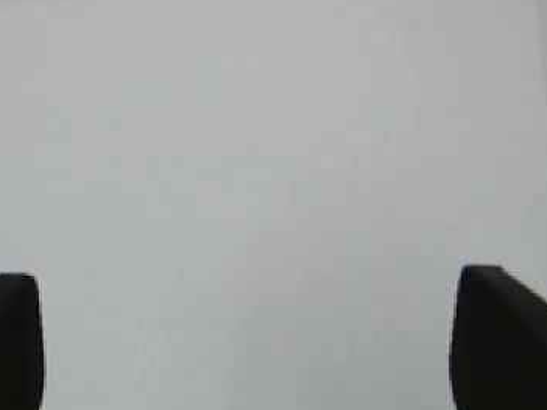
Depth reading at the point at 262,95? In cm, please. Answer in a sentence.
The estimated depth of the point at 262,95 from the camera is 49.6 cm.
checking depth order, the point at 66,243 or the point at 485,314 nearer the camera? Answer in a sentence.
The nearer to the camera, of the point at 66,243 and the point at 485,314, is the point at 485,314.
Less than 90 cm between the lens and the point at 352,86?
Yes
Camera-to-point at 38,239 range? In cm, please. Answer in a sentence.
The point at 38,239 is at a depth of 43.8 cm.
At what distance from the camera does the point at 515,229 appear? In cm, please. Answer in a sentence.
The point at 515,229 appears at a camera distance of 43.2 cm.
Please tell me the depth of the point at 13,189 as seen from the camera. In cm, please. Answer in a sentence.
From where the picture was taken, the point at 13,189 is about 45.9 cm away.
